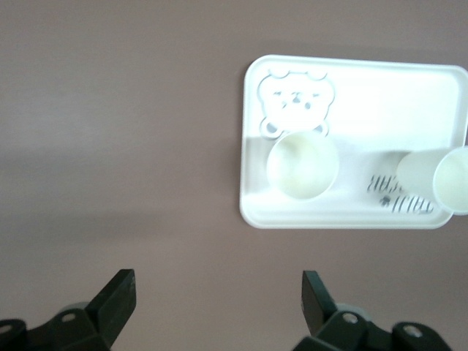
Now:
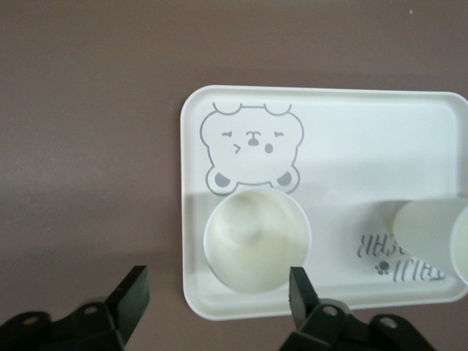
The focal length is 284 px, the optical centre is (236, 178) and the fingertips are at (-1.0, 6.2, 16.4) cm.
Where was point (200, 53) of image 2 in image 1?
[261, 28]
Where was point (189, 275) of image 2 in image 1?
[244, 196]
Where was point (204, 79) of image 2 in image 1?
[263, 49]
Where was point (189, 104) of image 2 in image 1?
[251, 69]
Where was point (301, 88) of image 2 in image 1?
[336, 60]
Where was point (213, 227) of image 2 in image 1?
[265, 161]
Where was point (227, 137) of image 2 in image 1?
[277, 95]
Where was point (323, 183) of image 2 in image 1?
[346, 134]
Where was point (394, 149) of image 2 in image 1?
[404, 111]
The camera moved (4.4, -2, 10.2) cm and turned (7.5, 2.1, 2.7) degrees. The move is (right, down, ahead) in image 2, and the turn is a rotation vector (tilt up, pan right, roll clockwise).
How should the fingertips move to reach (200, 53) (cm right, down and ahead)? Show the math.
In image 1: (261, 28)
Lens distortion: small
With the camera's turn undone = (261, 28) rotated by (-7.5, -2.1, -2.7) degrees = (244, 72)
Disparity in x = 244 − 200 = 44 px
Pixels from centre = 244 − 236 = 8 px
Depth = (focal length × move right − pixels from centre × move ahead) ÷ disparity = (284 × 4.4 − 8 × 10.2) ÷ 44 = (1249.6 − 81.6) ÷ 44 = 1168 ÷ 44 = 26.5 cm
Right of the camera = (x − centre x) × depth ÷ focal length = (200 − 236) × 26.5 ÷ 284 = -3.4 cm
Down from the camera = (y − centre y) × depth ÷ focal length = (53 − 178) × 26.5 ÷ 284 = -11.7 cm
From the fingertips = (right, down, depth) − fingertips = (-3.4, -11.7, 26.5) − (-1.0, 6.2, 16.4) = (-2.4, -17.9, 10.1) cm
Is that point where the fingertips would close? no
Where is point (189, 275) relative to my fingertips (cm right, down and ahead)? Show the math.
In image 1: (244, 196)
Lens distortion: small
With the camera's turn undone = (244, 196) rotated by (-7.5, -2.1, -2.7) degrees = (235, 234)
Disparity in x = 235 − 189 = 46 px
Pixels from centre = 235 − 236 = -1 px
Depth = (focal length × move right − pixels from centre × move ahead) ÷ disparity = (284 × 4.4 − (-1) × 10.2) ÷ 46 = (1249.6 − (-10.2)) ÷ 46 = 1259.8 ÷ 46 = 27.4 cm
Right of the camera = (x − centre x) × depth ÷ focal length = (189 − 236) × 27.4 ÷ 284 = -4.5 cm
Down from the camera = (y − centre y) × depth ÷ focal length = (275 − 178) × 27.4 ÷ 284 = 9.4 cm
From the fingertips = (right, down, depth) − fingertips = (-4.5, 9.4, 27.4) − (-1.0, 6.2, 16.4) = (-3.5, 3.2, 11.0) cm
Is that point where the fingertips would close? no
